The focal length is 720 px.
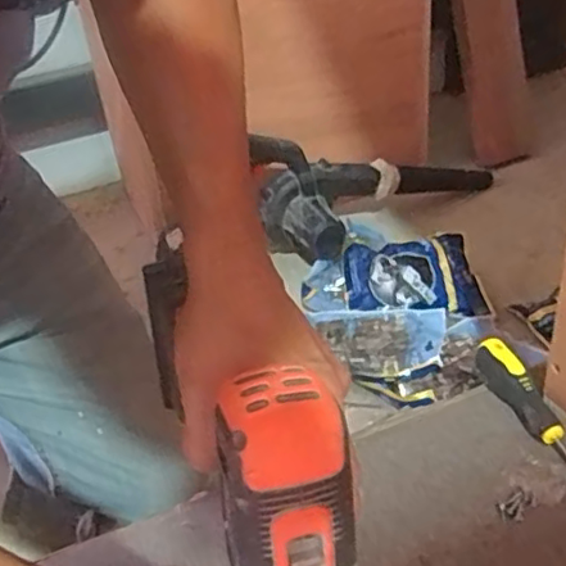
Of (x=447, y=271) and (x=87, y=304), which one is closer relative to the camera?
(x=87, y=304)

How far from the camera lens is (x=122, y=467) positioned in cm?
61.2

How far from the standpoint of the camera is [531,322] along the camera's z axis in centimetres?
84.3

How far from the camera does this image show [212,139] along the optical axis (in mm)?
369

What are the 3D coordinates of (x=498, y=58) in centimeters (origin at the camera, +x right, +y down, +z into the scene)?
(34.1, -35.4, 115.4)

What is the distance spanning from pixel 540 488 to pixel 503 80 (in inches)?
31.36

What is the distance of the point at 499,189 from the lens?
3.713 ft

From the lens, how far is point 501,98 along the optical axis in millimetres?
1161

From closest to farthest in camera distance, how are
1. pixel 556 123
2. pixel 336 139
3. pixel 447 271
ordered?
pixel 447 271 < pixel 336 139 < pixel 556 123

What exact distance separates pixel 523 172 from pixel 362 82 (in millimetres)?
302

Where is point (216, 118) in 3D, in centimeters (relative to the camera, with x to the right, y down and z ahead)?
(-3.4, -8.4, 37.3)

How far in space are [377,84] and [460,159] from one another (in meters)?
0.216

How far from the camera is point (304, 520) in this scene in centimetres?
28.4

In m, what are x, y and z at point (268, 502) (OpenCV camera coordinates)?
(-0.006, 0.086, 0.281)

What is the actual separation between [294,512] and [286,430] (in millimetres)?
36

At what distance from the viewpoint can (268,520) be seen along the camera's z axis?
282 mm

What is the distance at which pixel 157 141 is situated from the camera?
0.391m

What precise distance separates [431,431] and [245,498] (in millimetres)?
355

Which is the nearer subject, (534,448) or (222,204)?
(222,204)

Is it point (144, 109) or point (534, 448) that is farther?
point (534, 448)

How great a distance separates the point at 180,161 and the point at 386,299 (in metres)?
0.543

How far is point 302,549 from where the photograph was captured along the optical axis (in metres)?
0.287

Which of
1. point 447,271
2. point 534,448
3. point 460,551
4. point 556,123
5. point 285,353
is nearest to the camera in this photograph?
point 285,353
